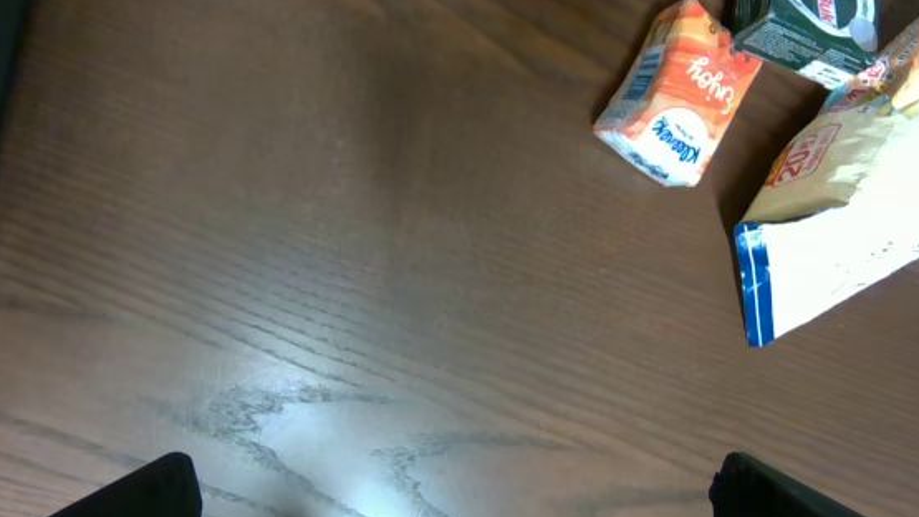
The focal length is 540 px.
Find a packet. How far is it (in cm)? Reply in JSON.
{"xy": [666, 118], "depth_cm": 24.4}
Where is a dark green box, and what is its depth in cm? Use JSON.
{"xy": [808, 33], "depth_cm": 23.8}
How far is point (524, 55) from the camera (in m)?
0.267
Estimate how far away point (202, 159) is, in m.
0.257
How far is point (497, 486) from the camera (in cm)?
30.2
